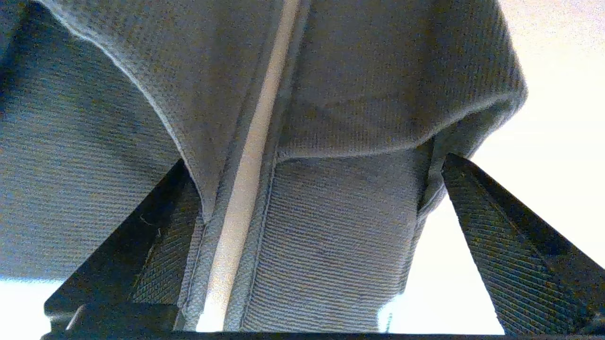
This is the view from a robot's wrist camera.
How far does the camera sit from point [554, 77]? Answer: I'd say 19.7 centimetres.
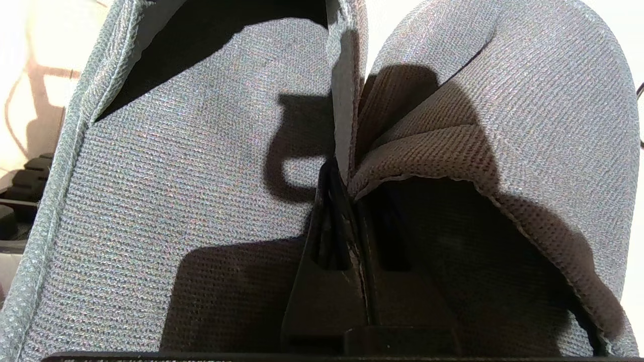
How far does the camera sit from point [56, 104]? Answer: I'd say 42.6 centimetres.
